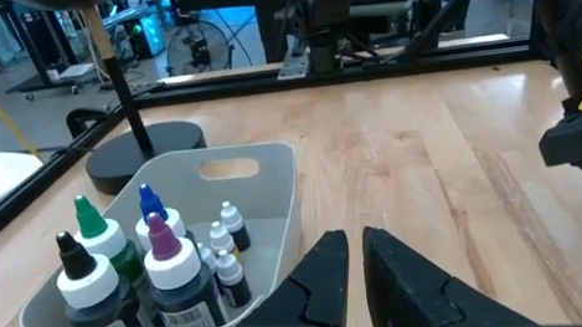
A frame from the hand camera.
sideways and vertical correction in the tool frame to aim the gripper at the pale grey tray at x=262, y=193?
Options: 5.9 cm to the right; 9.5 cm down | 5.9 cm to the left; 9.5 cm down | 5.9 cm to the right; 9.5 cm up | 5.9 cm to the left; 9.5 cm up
5.9 cm to the left; 9.5 cm down
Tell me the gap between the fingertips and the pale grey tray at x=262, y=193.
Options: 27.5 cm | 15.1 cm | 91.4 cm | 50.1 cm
27.5 cm
